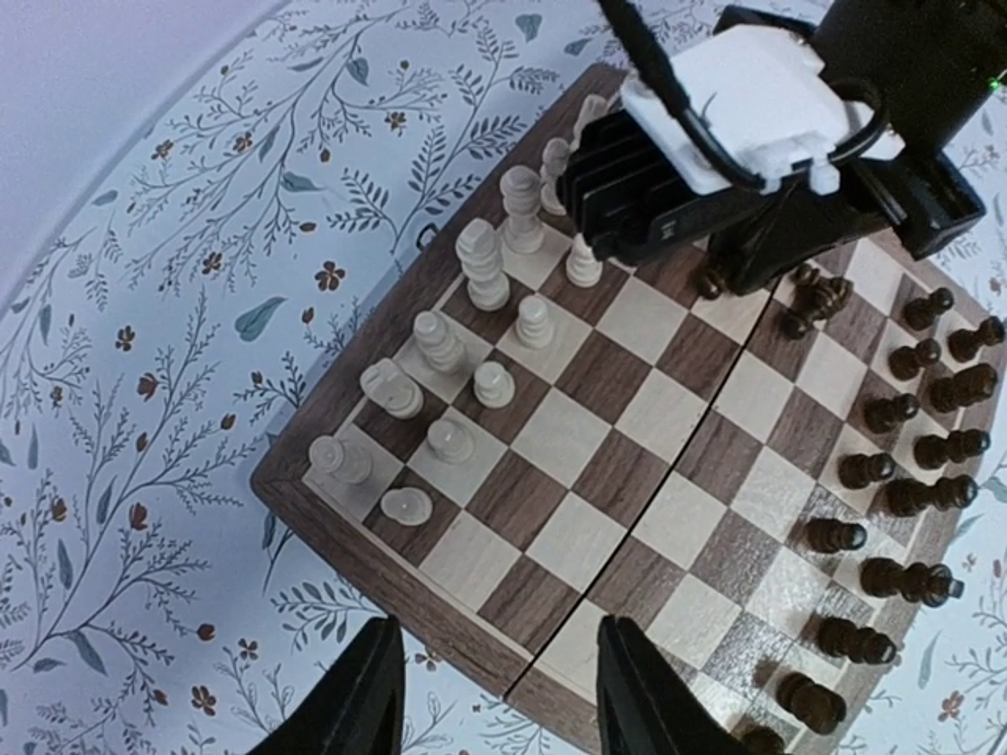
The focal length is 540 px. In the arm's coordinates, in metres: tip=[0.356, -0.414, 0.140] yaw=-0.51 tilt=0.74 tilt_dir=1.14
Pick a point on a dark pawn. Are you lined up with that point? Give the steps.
Dark pawn: at (841, 637)
Where the gripper would land if lowered straight down: (522, 584)
Offset right in the picture: about 0.129 m
Offset up in the picture: about -0.031 m
Picture right, in the arm's axes = (cos(yaw), sin(yaw)) = (cos(-0.51), sin(-0.51)) = (0.873, -0.488)
Picture up, in the arm's axes = (-sin(yaw), cos(yaw)) = (0.488, 0.873)
Move = offset right * picture right + offset up * picture up = 0.129 * (0.873, -0.488) + (-0.031) * (0.488, 0.873) = (0.097, -0.090) m
Goal = tip + move = (0.356, -0.414) + (0.097, -0.090) = (0.453, -0.504) m
Length of the move = sqrt(0.097^2 + (-0.090)^2) = 0.132 m
Lined up (within 0.02 m)? 0.132 >= 0.02, so no
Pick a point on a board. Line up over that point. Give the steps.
Board: at (655, 467)
Where the gripper would land if lowered straight down: (522, 584)
Offset right in the picture: about 0.053 m
Offset up in the picture: about 0.045 m
Picture right, in the arm's axes = (cos(yaw), sin(yaw)) = (cos(-0.51), sin(-0.51)) = (0.873, -0.488)
Picture up, in the arm's axes = (-sin(yaw), cos(yaw)) = (0.488, 0.873)
Move = offset right * picture right + offset up * picture up = 0.053 * (0.873, -0.488) + 0.045 * (0.488, 0.873) = (0.068, 0.013) m
Goal = tip + move = (0.356, -0.414) + (0.068, 0.013) = (0.424, -0.401) m
Length of the move = sqrt(0.068^2 + 0.013^2) = 0.069 m
Lined up already (within 0.02 m)? 0.069 >= 0.02, so no
